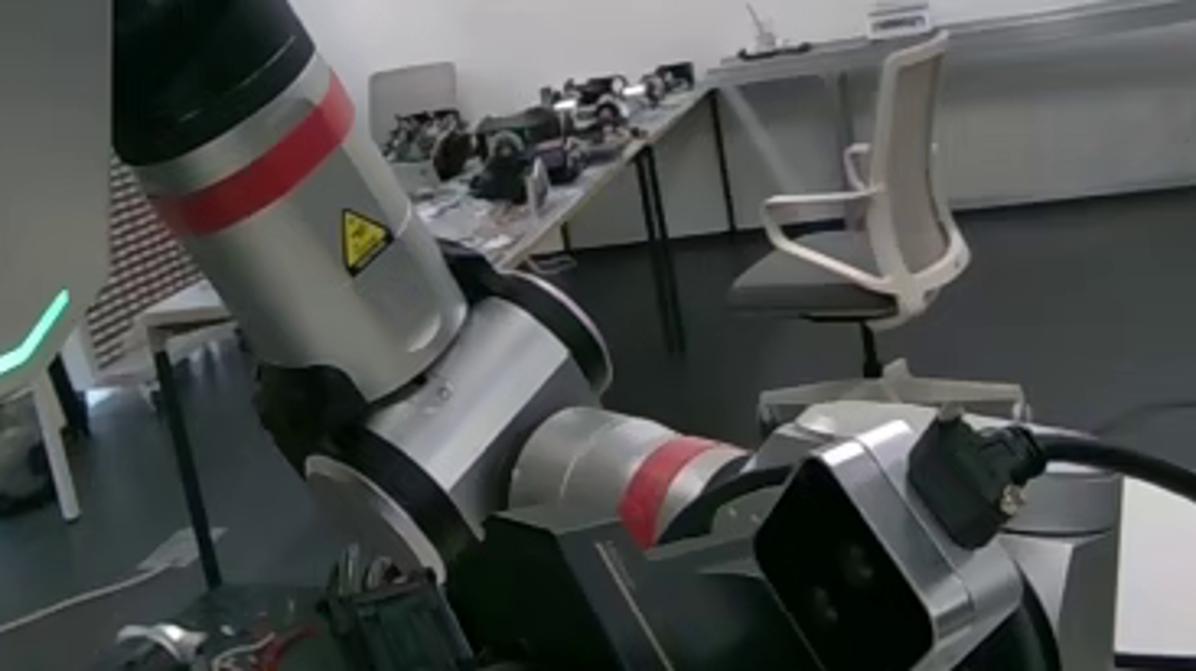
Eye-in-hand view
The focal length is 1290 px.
[request] What depth does the camera see the black plug seen at 966,480 at? Use a full sentence.
[reply] Looking through the camera, the black plug seen at 966,480 is about 225 millimetres away.
[request] is the black plug seen at 966,480 thinner than 10 millimetres across
[reply] No.
